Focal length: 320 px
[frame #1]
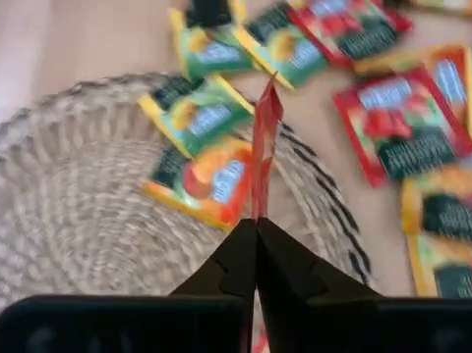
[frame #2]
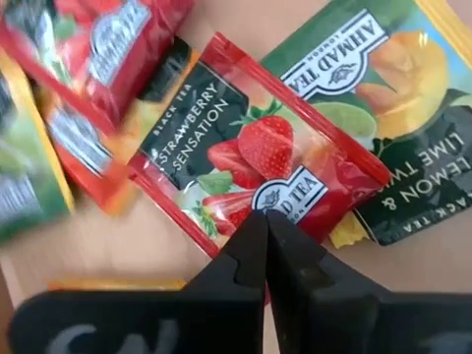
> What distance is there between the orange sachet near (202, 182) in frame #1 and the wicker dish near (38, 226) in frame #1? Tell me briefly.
Around 13.9cm.
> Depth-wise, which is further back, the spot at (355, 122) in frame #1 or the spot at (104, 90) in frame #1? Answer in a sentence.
That's the spot at (104, 90) in frame #1.
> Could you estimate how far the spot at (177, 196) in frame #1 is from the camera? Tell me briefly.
Somewhere near 23.0cm.
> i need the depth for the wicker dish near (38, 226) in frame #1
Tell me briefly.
Depth: 24.5cm.
